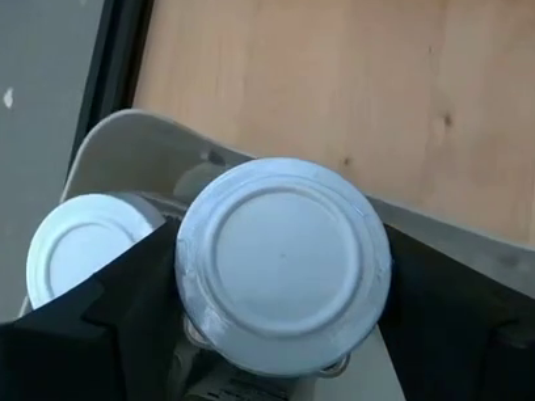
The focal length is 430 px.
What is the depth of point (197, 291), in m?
0.083
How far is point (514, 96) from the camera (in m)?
0.193
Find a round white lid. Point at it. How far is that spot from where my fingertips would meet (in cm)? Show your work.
Where the fingertips would meet: at (278, 243), depth ≈ 11.0 cm
Round white lid: at (283, 254), depth ≈ 8.4 cm
Ahead = object depth − fingertip depth = 8.4 − 11.0 = -2.6 cm
Right of the fingertips ≈ -0.1 cm
Down from the fingertips ≈ -0.2 cm
Straight-line distance = √(ahead² + right² + down²) = √((-2.6)² + (-0.1)² + (-0.2)²) = 2.6 cm
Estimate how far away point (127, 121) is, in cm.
16.1
